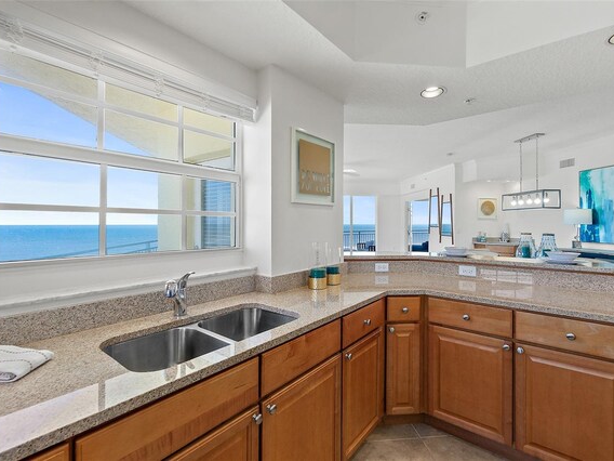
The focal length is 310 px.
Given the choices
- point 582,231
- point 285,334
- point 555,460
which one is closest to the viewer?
point 285,334

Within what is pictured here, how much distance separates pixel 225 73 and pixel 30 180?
3.79ft

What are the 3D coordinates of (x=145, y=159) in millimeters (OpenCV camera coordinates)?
(-850, -373, 1669)

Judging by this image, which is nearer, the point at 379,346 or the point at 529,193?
the point at 379,346

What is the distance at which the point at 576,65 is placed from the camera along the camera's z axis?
1.87 meters

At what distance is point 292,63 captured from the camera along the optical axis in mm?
1960

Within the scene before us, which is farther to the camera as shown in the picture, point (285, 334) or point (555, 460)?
point (555, 460)

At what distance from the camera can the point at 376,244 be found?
9.55m

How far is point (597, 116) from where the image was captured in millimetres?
3447

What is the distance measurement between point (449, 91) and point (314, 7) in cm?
123

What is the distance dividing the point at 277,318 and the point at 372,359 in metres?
0.72

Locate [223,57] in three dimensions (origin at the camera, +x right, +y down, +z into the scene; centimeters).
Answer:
(-51, -105, 191)

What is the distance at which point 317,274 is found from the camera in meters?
2.15

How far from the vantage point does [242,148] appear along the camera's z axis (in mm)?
2160

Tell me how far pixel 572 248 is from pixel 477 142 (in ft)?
7.75

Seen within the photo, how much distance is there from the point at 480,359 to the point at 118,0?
2.71 meters

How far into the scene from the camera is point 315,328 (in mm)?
1478

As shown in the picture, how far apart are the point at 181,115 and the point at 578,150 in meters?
5.95

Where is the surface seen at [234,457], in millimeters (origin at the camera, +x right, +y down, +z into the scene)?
(-258, 807, 1117)

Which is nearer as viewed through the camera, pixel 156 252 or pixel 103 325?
pixel 103 325

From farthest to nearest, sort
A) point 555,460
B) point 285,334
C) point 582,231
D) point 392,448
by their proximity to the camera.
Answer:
point 582,231 > point 392,448 > point 555,460 > point 285,334

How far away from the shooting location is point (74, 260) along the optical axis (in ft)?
4.61

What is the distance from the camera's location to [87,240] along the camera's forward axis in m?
1.47
